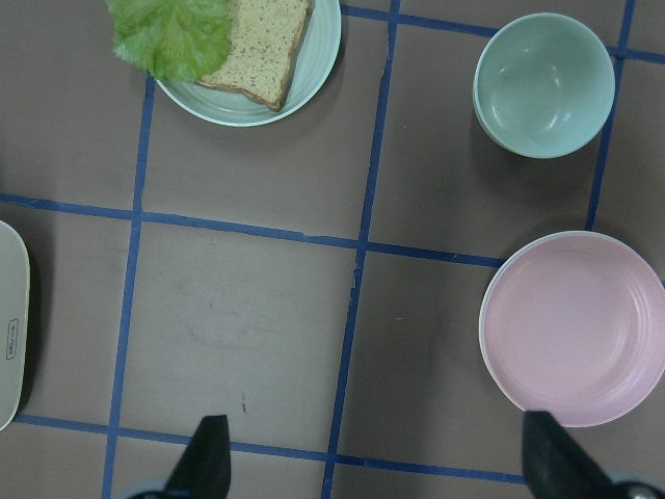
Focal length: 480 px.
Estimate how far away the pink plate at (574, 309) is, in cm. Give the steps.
Physical span ≈ 20.9 cm
Edges: (572, 231), (572, 426)
Span in the image = 426 - 231 = 195 px
Distance = focal length · physical span / span in the image = 480 · 20.9 / 195 = 51.4 cm
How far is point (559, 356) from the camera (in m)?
0.527
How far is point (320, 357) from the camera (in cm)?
52.9
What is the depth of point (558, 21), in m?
0.456
